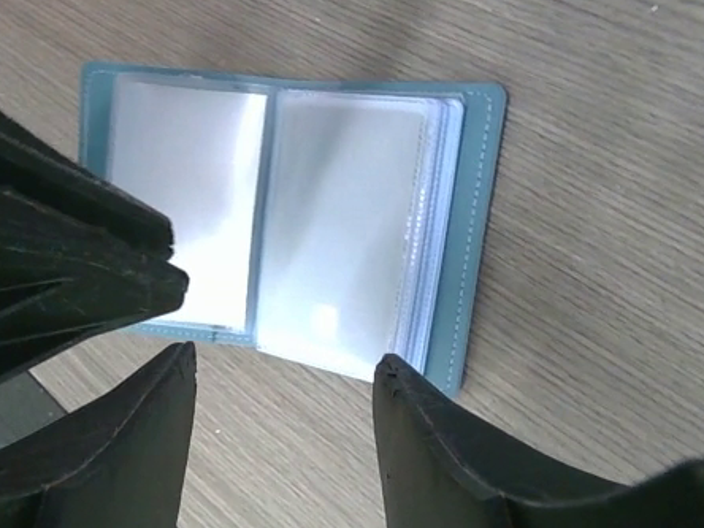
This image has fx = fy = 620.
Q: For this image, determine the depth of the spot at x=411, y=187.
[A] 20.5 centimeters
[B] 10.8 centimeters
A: [A]
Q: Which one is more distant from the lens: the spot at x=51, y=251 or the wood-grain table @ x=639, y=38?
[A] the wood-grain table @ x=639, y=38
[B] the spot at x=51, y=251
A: [A]
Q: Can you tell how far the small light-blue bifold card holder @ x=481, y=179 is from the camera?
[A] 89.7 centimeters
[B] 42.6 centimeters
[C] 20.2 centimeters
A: [C]
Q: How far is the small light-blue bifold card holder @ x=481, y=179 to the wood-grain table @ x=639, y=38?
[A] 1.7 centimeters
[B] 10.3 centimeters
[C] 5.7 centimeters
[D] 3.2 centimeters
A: [C]
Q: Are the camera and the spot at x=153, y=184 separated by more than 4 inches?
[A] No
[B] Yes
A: [B]
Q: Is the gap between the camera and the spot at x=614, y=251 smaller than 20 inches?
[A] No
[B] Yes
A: [B]
